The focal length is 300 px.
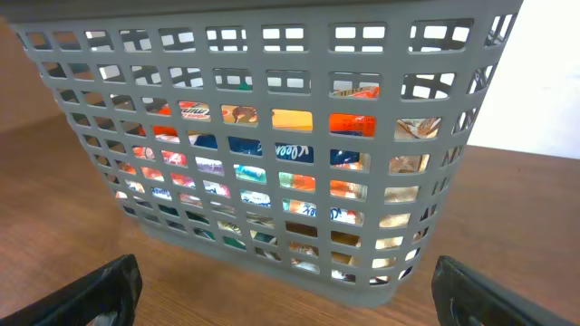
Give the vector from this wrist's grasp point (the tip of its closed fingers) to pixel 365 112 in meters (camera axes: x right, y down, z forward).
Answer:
(0.041, -0.060, 0.057)

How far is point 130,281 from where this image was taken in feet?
0.296

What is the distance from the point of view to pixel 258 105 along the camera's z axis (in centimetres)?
17.5

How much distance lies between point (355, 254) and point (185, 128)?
6.18 inches

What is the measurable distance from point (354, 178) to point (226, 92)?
9.5 cm

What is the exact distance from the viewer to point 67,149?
62.6 cm

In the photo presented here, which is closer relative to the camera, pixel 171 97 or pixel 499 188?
pixel 171 97

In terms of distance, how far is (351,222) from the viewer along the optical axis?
0.685ft

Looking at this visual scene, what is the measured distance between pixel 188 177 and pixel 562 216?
44.4cm

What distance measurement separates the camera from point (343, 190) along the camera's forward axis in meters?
0.201

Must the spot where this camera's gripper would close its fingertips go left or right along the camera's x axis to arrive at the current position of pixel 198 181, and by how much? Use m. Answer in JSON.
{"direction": "left", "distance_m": 0.073}

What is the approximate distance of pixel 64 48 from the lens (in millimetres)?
218

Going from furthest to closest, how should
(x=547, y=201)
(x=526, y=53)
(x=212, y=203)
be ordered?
(x=526, y=53)
(x=547, y=201)
(x=212, y=203)

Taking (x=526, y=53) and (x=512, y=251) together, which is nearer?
(x=512, y=251)

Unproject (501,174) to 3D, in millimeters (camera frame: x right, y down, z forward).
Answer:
(335, 19, 456)

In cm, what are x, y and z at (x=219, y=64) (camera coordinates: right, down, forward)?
(-3.9, -5.6, 16.8)

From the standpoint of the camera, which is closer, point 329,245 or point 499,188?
point 329,245

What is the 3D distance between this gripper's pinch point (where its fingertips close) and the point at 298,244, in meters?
0.158

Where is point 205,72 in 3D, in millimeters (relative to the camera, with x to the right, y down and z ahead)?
(-49, -53, 176)

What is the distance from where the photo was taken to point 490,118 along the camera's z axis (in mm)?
519

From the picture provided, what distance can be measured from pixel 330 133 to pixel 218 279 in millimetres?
218

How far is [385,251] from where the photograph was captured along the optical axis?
21.7 centimetres

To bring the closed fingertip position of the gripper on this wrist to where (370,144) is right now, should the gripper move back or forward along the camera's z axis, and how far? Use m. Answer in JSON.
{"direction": "forward", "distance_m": 0.067}

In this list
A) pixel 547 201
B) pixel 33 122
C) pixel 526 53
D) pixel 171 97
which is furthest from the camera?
pixel 33 122

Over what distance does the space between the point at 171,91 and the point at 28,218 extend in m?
0.389

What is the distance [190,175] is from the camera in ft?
0.800

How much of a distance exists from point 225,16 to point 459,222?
14.15 inches
